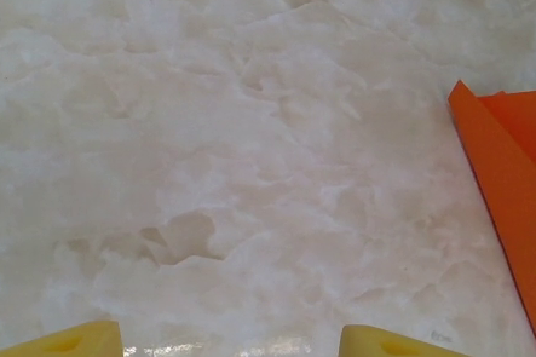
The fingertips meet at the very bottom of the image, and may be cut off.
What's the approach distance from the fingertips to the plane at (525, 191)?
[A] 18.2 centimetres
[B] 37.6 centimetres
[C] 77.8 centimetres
[A]
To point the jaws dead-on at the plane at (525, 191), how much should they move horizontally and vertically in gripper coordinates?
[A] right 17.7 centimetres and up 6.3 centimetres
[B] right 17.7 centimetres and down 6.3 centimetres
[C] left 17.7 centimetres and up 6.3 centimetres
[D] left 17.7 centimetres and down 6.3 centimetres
[B]
